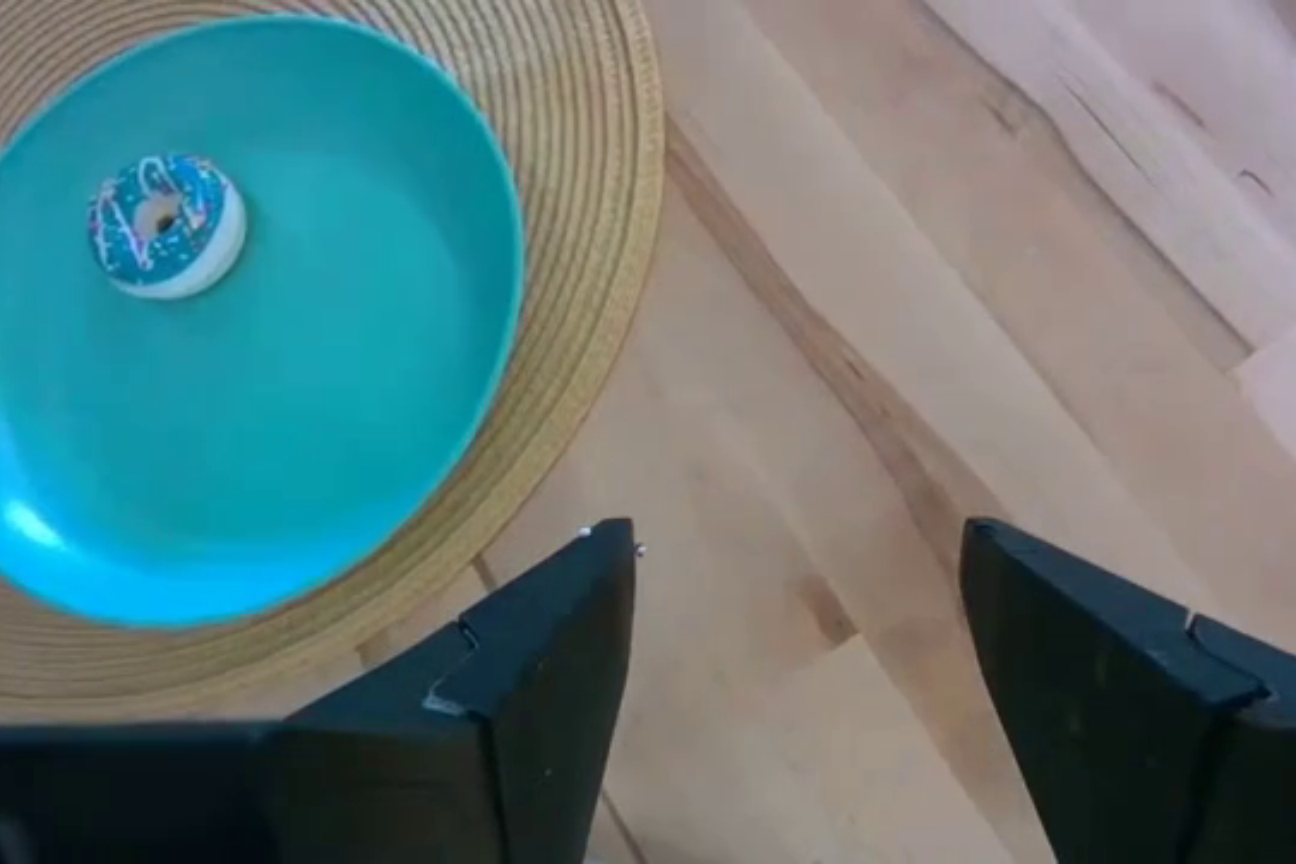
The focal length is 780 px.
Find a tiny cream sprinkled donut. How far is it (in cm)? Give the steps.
Location: (164, 214)
Endpoints: (90, 226), (246, 226)
Size in the image = 246 - 90 = 156 px
Actual size ≈ 4.8 cm
Distance from the camera = focal length × actual size / size in the image = 780 × 4.8 / 156 = 24.0 cm
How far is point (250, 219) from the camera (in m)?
0.261
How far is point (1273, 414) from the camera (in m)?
0.223
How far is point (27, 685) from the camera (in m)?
0.240
